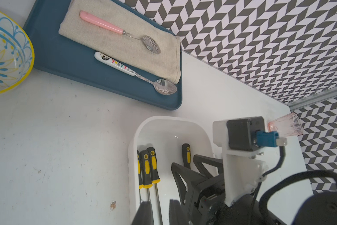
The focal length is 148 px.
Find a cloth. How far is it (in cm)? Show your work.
Position in the image: (112, 43)
Edge pixels: (68, 8), (179, 60)
Apparent size = √((179 - 68)² + (60 - 8)²) = 123 px
Real size ≈ 28.4 cm
Distance from the camera = focal length · real size / apparent size = 148 · 28.4 / 123 = 34.2 cm
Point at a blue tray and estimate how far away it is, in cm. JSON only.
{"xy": [56, 53], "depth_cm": 27.8}
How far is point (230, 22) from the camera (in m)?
0.402
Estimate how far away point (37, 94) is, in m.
0.247
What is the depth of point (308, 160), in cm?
68.2
